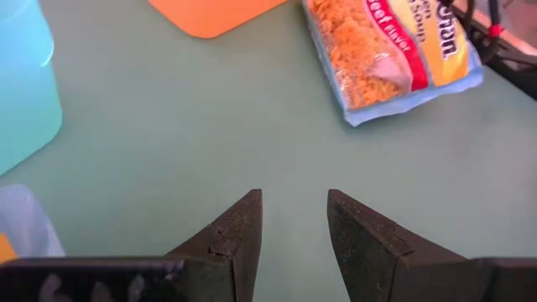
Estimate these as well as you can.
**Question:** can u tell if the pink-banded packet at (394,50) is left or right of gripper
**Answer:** right

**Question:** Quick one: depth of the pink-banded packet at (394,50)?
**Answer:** 19.8 cm

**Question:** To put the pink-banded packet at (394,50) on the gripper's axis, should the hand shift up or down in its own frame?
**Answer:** up

